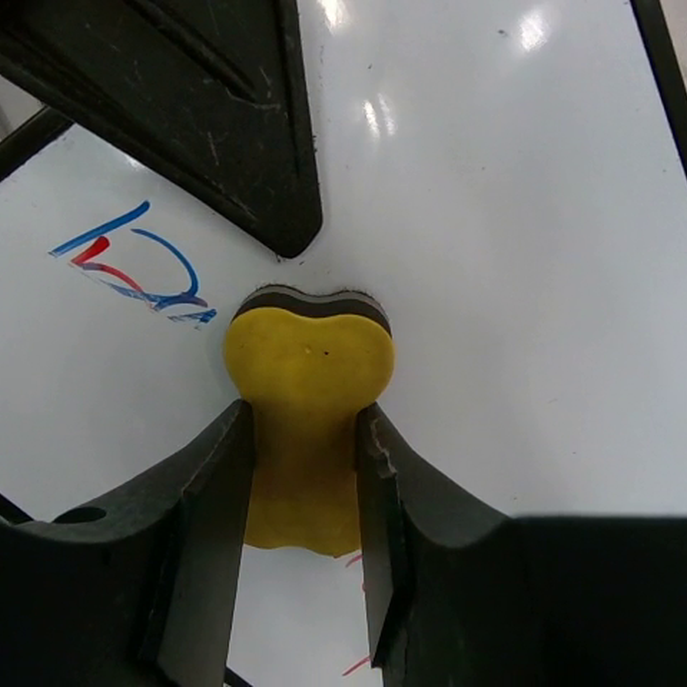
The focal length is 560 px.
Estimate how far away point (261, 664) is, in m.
0.203
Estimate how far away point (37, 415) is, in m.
0.148
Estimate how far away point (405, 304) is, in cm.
14.9
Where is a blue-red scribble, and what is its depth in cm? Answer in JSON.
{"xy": [136, 272], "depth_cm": 13.5}
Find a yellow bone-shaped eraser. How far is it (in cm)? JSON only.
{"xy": [301, 374], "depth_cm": 13.1}
